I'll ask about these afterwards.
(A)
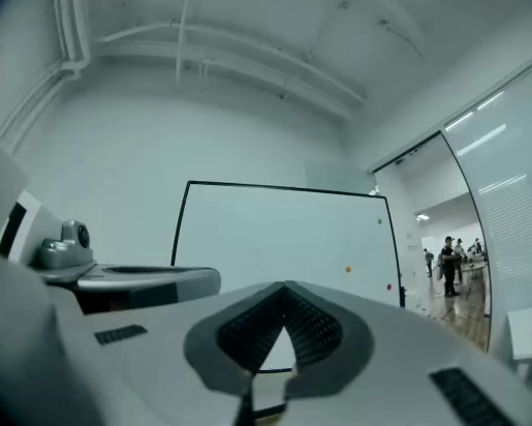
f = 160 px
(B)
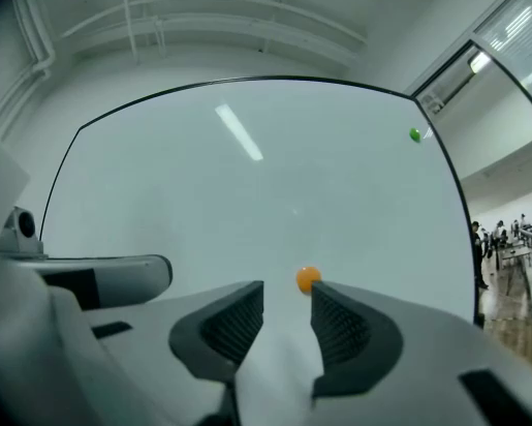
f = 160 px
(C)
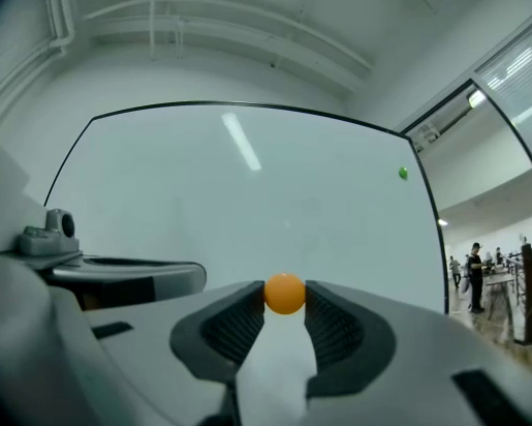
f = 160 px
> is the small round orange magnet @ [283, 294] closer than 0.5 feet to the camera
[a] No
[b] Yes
b
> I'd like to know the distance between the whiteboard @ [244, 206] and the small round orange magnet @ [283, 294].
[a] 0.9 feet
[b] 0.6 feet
b
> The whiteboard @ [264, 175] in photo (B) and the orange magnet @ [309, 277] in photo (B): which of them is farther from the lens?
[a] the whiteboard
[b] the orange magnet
a
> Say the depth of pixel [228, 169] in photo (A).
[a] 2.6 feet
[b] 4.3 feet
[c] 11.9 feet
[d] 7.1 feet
b
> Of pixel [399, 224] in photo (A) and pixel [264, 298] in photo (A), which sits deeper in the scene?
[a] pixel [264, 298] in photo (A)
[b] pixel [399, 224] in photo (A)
b
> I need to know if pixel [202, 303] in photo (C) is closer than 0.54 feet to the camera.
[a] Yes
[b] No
a
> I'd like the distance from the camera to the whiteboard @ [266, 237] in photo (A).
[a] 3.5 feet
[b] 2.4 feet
b
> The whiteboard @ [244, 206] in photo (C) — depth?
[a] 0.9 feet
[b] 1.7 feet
a
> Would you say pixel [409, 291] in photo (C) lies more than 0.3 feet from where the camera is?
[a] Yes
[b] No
a
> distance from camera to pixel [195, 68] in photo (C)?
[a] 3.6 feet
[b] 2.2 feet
a
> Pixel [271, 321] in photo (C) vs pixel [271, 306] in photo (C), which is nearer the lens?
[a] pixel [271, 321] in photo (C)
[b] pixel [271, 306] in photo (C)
b
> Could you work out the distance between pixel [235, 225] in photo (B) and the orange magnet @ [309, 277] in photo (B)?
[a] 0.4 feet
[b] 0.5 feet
a
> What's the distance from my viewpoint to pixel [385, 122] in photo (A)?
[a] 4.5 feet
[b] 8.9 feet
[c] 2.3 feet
a
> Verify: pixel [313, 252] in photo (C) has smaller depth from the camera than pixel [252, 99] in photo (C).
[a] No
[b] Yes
b
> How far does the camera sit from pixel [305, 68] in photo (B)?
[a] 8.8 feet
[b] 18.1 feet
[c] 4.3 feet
c
